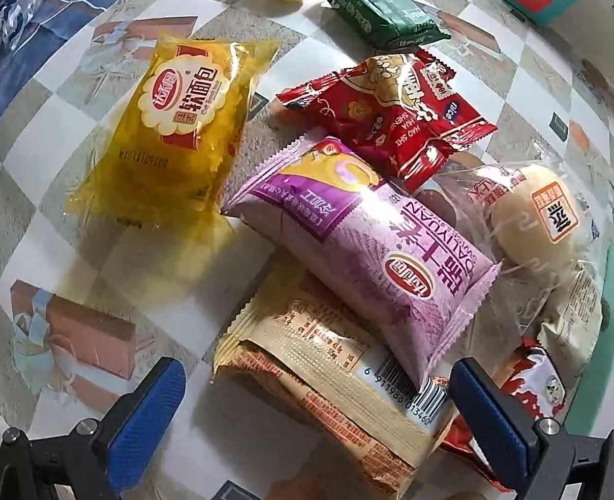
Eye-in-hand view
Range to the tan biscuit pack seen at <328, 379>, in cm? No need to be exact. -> 10 centimetres
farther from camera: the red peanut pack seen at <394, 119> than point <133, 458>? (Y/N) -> Y
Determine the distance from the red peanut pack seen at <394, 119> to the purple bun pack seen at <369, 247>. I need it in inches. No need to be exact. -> 2 inches
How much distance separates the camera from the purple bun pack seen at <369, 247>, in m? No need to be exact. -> 0.10 metres
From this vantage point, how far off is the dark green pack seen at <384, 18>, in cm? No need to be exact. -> 15 centimetres
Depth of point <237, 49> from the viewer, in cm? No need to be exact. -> 12 centimetres
